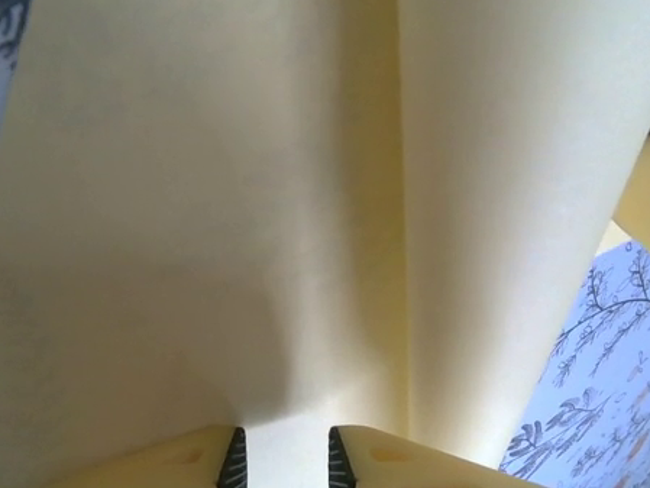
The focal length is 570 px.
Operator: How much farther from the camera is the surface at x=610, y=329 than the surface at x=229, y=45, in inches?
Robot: 6 inches
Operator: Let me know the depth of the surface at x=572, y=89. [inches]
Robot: 3 inches
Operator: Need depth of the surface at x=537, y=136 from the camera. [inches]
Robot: 3 inches
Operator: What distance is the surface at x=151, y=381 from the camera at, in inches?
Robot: 3 inches
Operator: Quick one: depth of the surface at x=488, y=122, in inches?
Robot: 3 inches
